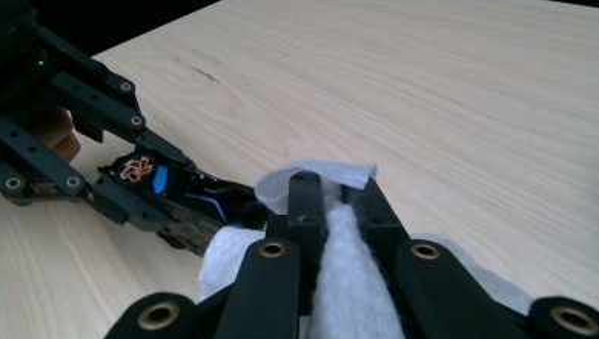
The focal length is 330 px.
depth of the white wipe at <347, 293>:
6.6 centimeters
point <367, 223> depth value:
7.9 centimeters
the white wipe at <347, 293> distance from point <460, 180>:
18.1 centimeters
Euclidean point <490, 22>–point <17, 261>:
47.3 centimeters
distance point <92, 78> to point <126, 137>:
3.7 centimeters
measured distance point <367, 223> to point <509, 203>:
16.5 centimeters
